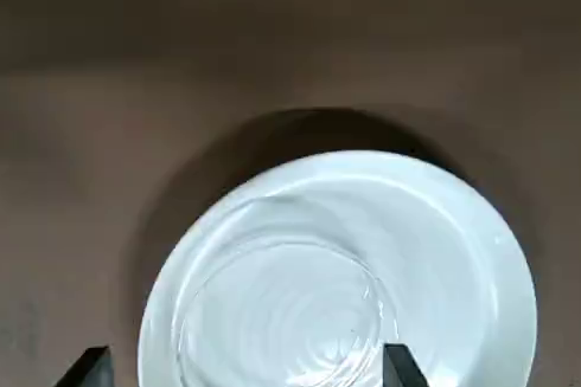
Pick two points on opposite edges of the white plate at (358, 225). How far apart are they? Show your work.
Actual span ≈ 18.3 cm
Edges: (145, 312), (535, 308)
Span in the image = √((535 - 145)² + (312 - 308)²) = 390 px
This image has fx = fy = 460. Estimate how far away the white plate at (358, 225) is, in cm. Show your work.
Distance from the camera = focal length · actual span / span in the image = 460 · 18.3 / 390 = 21.6 cm
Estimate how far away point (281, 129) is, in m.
0.20
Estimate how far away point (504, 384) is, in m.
0.23
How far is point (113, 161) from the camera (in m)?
0.19
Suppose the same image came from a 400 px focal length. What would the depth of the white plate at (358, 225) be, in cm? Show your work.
Distance from the camera = focal length · actual span / span in the image = 400 · 18.3 / 390 = 18.8 cm
